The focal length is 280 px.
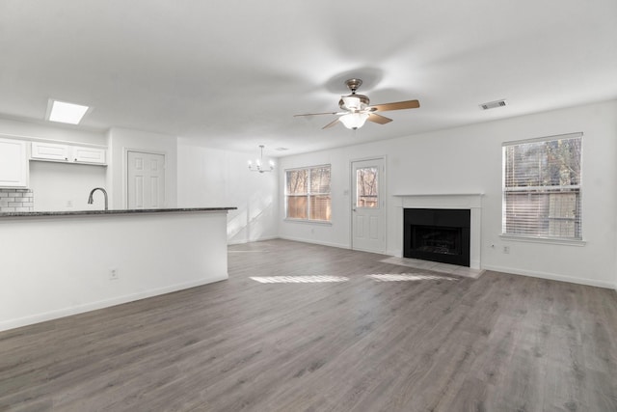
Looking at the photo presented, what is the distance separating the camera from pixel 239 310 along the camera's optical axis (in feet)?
9.98

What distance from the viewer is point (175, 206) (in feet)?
19.9

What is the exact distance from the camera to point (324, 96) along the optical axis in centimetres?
354

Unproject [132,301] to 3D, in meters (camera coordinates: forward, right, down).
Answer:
(3.30, -2.08, 1.13)

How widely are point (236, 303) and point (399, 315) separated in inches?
71.4

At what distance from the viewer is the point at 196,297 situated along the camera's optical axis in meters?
3.44

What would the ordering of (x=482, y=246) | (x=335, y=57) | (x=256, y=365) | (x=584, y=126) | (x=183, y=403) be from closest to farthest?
1. (x=183, y=403)
2. (x=256, y=365)
3. (x=335, y=57)
4. (x=584, y=126)
5. (x=482, y=246)

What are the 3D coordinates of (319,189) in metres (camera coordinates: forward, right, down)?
(7.61, 0.30, -0.45)

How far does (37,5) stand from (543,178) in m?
6.06

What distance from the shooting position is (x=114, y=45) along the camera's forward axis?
7.90ft

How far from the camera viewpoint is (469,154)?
4.97 meters

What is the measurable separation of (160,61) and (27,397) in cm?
276

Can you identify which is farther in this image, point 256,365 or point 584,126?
point 584,126

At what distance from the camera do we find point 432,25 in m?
2.12

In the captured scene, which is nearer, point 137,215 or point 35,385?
point 35,385

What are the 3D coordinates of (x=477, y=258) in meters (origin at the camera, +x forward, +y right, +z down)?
(4.85, 2.95, 0.91)

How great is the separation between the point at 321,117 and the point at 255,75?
167 centimetres

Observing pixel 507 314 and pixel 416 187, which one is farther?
pixel 416 187

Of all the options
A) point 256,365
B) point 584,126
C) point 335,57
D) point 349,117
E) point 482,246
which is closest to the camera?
point 256,365

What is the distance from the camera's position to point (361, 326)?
2.65 m

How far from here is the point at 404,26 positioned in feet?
7.00

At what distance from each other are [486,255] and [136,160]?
6.60 metres

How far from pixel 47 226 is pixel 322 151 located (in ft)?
18.7
